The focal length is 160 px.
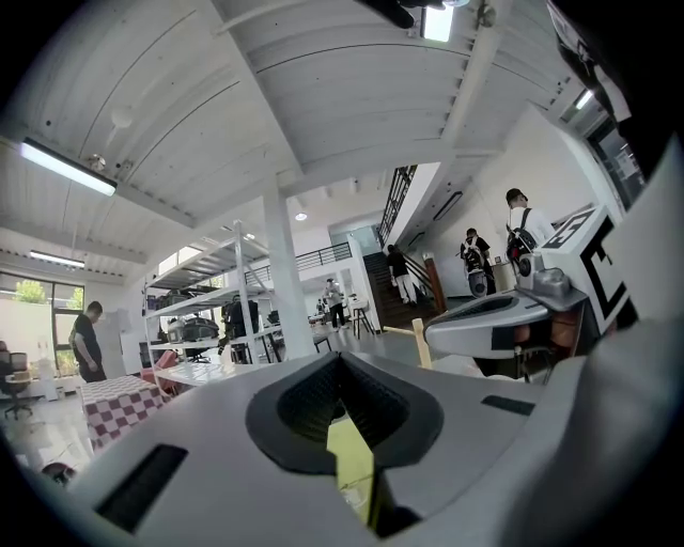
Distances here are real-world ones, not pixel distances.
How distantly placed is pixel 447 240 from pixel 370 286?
283.1 centimetres

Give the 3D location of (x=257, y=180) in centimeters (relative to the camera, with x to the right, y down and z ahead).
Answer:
(-109.7, -125.2, 183.1)

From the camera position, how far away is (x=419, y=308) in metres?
3.591

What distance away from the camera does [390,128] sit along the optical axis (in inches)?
58.92

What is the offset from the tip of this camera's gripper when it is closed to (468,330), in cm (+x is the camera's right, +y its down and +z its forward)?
(8.4, -1.3, -1.6)

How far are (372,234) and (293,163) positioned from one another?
4902mm

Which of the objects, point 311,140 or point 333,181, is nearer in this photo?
point 311,140

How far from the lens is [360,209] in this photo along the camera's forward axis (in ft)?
19.918

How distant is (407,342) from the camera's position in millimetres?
2300

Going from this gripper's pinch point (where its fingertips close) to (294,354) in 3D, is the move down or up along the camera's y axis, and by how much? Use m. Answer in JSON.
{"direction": "down", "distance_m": 0.756}

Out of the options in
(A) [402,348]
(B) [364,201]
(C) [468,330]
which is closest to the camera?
(C) [468,330]

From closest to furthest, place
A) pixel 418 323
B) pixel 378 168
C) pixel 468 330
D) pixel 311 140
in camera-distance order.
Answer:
pixel 468 330
pixel 418 323
pixel 311 140
pixel 378 168

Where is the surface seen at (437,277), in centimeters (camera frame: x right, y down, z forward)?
(218.8, 7.7, 327.1)

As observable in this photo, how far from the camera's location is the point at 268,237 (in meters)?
1.693

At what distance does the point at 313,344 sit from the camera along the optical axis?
1697 mm

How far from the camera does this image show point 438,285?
10.616ft

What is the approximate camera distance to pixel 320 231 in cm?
693.0

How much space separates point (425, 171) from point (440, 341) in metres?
3.162

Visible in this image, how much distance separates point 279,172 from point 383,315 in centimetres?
323.3

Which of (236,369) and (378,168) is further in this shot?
(378,168)

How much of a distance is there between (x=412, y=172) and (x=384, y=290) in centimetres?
310.8

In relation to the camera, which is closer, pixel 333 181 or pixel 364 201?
pixel 333 181

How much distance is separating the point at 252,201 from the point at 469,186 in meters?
4.171

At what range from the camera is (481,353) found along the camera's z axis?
0.084 metres

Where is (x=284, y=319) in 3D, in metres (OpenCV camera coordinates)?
(-0.550, 0.466, 1.541)

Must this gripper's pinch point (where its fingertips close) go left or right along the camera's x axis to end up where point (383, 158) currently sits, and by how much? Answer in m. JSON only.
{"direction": "right", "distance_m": 0.536}

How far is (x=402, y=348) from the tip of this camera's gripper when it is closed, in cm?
244.5
